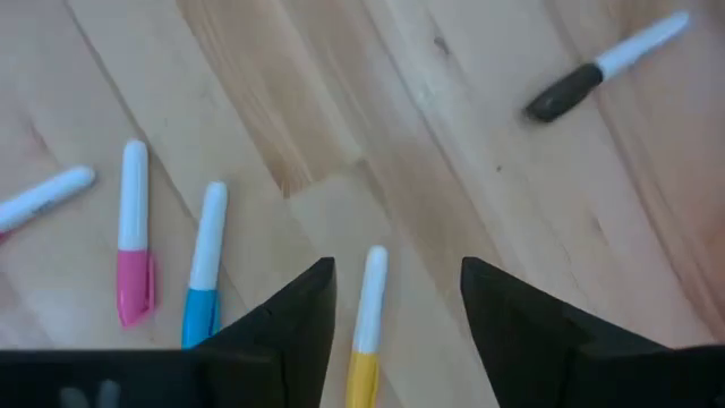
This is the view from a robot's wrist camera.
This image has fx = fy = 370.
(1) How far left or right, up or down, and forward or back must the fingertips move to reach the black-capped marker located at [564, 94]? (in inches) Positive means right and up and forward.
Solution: 3.2, 1.7, 3.0
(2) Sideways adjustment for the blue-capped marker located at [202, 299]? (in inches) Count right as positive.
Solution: -3.4
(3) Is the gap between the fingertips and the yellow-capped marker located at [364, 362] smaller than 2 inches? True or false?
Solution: false
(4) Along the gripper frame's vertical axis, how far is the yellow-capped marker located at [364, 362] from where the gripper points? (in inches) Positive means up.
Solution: -3.1
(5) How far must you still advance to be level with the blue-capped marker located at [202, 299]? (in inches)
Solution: 1.9
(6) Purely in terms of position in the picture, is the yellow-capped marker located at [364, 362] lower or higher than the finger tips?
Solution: lower
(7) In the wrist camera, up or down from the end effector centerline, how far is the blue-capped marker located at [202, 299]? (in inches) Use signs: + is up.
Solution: -1.8
